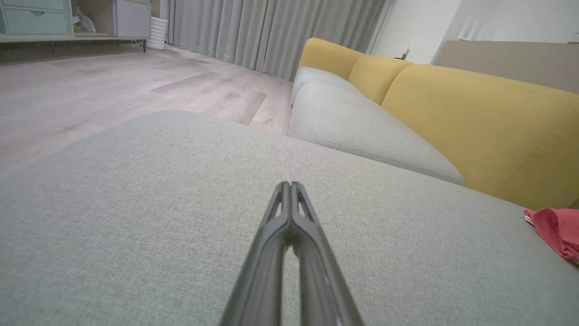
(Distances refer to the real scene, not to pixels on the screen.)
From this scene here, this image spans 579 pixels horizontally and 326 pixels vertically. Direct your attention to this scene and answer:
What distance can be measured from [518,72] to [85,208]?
60.34 inches

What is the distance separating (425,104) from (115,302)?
131.9cm

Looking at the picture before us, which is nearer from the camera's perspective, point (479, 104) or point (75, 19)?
point (479, 104)

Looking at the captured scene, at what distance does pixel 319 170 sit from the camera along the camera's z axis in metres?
0.346

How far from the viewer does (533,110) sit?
601mm

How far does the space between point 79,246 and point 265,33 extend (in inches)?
147.81

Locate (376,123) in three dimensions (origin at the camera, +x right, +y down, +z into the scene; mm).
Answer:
(327, -184, 819)

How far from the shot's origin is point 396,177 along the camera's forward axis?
0.411m

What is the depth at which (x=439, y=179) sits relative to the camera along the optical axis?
0.492 m

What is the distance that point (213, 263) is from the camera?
0.584ft

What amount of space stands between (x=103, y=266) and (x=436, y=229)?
0.360 meters

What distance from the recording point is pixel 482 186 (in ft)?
2.261

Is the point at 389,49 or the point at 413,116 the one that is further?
the point at 389,49

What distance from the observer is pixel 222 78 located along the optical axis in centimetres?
239.1

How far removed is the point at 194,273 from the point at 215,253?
23 millimetres

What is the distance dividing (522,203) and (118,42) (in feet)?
12.069

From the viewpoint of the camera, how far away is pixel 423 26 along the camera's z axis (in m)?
1.871

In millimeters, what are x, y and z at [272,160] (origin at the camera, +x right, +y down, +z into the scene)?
(-25, -18, 336)

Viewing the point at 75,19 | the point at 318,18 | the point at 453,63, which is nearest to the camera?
the point at 453,63

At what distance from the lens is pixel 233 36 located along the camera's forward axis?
3269mm

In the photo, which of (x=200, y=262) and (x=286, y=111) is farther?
(x=286, y=111)

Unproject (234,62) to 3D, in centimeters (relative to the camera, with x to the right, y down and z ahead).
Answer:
(-85.7, -173.9, 345.1)

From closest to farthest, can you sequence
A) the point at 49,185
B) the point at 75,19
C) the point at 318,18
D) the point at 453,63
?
the point at 49,185 < the point at 453,63 < the point at 75,19 < the point at 318,18
